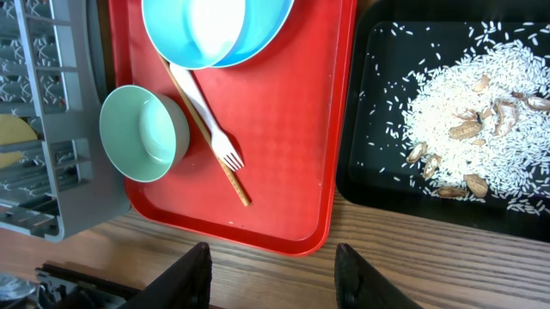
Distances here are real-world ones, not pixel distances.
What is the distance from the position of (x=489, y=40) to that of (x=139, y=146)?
0.411 m

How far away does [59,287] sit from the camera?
501 millimetres

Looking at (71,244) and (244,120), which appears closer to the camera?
(244,120)

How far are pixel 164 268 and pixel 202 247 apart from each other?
1.364 ft

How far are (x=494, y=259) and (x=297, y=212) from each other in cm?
20.9

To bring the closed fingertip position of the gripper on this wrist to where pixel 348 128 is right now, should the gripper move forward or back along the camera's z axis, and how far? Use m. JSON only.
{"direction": "forward", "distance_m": 0.185}

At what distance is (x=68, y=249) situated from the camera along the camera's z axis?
1.684ft

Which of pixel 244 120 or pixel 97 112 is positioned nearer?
pixel 244 120

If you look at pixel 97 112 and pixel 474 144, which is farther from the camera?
pixel 97 112

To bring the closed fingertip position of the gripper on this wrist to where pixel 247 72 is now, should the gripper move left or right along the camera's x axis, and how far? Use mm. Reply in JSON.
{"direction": "left", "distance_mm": 28}

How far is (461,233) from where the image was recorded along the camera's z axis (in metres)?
0.288

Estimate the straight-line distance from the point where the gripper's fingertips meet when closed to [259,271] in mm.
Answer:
316

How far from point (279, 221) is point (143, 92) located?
0.753 feet

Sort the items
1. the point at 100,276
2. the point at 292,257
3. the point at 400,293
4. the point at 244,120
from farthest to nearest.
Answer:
the point at 100,276, the point at 292,257, the point at 244,120, the point at 400,293

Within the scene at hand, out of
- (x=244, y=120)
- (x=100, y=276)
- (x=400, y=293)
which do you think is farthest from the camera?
(x=100, y=276)

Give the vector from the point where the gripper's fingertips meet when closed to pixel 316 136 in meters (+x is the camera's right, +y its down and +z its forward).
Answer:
(0.050, -0.055, 0.217)

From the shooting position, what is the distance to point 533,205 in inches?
10.20

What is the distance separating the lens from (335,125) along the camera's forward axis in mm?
296

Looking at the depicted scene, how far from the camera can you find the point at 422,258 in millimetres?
307

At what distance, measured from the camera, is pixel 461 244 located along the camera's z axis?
290mm

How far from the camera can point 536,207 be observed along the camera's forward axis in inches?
10.18

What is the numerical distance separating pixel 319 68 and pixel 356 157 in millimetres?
104

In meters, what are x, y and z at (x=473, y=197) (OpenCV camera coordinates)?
(0.199, 0.044, 0.274)

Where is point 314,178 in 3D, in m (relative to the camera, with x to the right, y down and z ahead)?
(0.049, 0.029, 0.324)

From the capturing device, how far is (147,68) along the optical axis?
36.4 cm

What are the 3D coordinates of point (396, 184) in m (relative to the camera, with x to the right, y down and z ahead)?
(0.132, 0.033, 0.296)

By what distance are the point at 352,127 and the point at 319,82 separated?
60 millimetres
